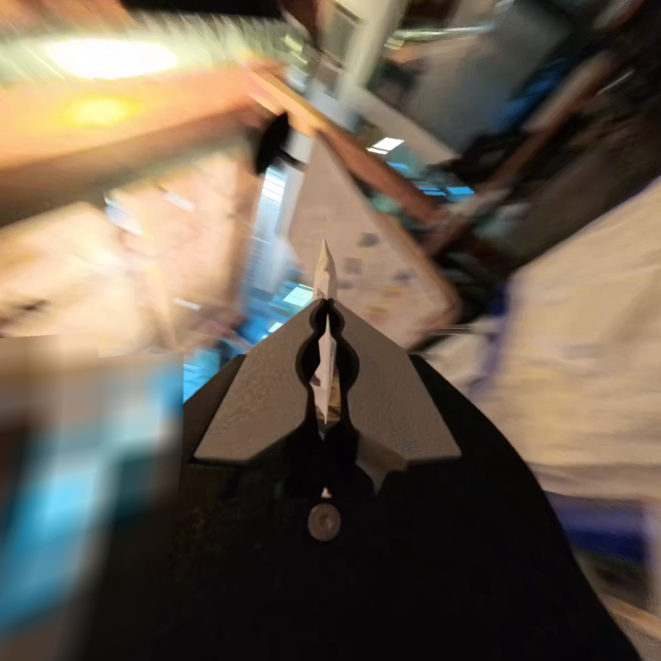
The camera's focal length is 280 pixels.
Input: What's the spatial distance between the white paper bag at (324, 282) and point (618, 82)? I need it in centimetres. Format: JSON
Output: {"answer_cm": 190.5}
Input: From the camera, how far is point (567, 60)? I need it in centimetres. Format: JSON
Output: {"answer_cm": 239.7}
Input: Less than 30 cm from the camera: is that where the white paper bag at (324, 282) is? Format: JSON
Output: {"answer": true}
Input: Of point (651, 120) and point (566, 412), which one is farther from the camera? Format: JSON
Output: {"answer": "point (651, 120)"}
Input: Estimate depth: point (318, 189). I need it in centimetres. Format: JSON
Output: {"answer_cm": 57.5}
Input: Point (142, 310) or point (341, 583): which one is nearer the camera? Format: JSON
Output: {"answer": "point (341, 583)"}
